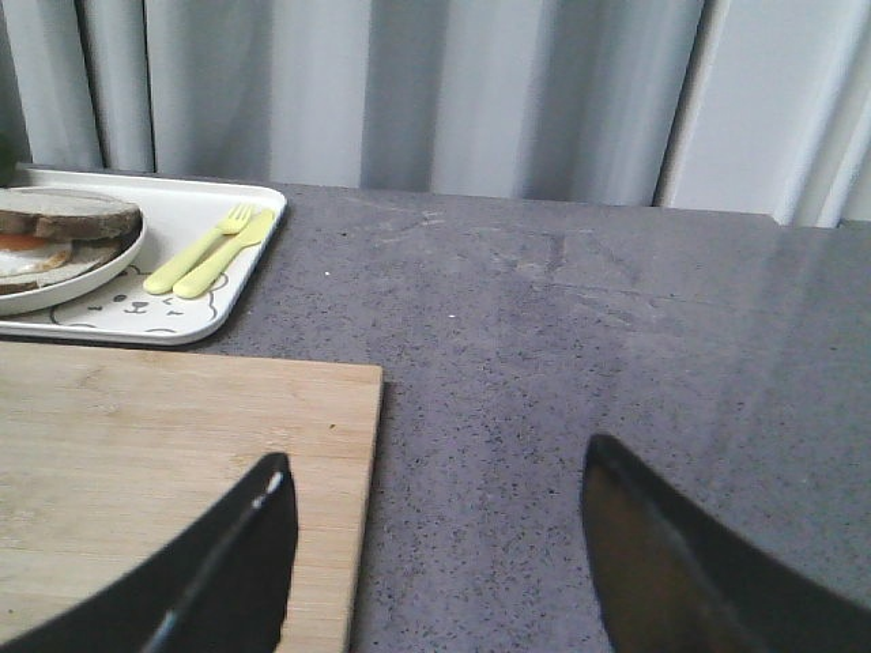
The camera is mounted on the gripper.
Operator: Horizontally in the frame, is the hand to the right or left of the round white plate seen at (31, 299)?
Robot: Right.
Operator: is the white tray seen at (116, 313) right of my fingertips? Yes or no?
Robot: No.
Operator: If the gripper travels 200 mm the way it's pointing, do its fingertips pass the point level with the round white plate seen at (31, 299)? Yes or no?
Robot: No.
